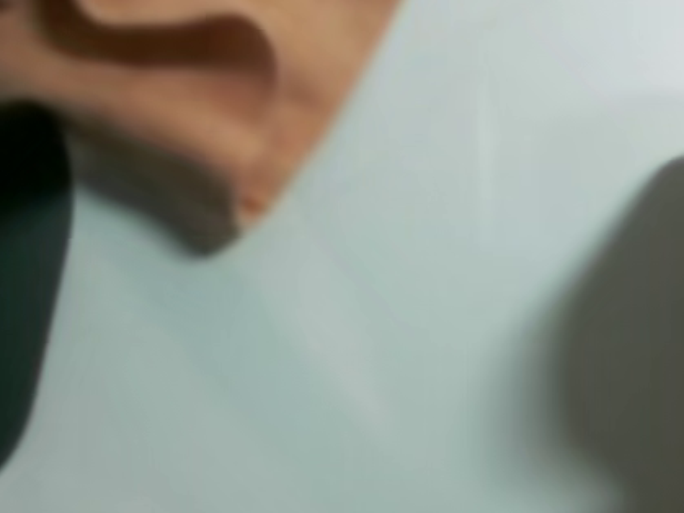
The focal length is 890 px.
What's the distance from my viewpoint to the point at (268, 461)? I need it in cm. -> 11.6 cm
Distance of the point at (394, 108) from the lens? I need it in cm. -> 12.0 cm
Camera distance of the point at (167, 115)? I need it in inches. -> 4.5 in
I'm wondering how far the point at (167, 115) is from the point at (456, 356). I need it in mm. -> 48 mm
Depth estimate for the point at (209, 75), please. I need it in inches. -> 4.5 in
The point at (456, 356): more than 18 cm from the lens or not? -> No
